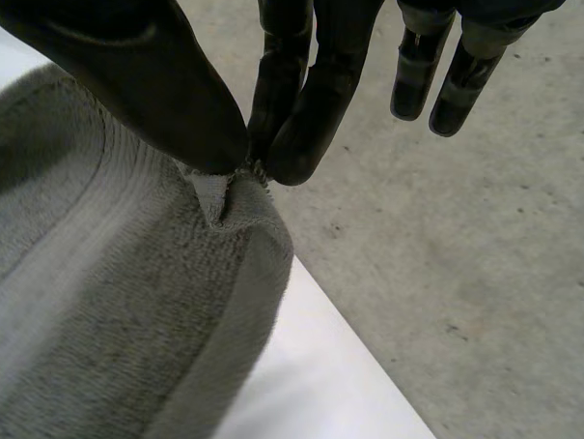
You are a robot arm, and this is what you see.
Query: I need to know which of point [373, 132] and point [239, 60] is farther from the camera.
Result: point [239, 60]
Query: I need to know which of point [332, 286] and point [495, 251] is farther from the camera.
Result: point [332, 286]
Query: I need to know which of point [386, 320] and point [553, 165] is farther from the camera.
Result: point [386, 320]
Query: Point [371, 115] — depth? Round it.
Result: 0.55m
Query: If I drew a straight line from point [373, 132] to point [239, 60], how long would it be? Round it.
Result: 0.30m
